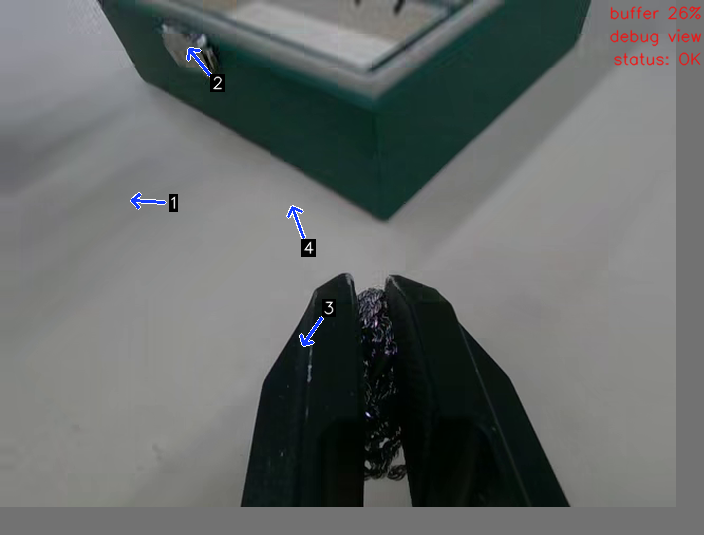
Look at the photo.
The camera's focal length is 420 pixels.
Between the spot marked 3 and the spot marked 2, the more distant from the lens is the spot marked 2.
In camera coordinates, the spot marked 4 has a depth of 197 millimetres.
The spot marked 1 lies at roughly 217 millimetres from the camera.
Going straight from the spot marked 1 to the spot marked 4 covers 89 millimetres.
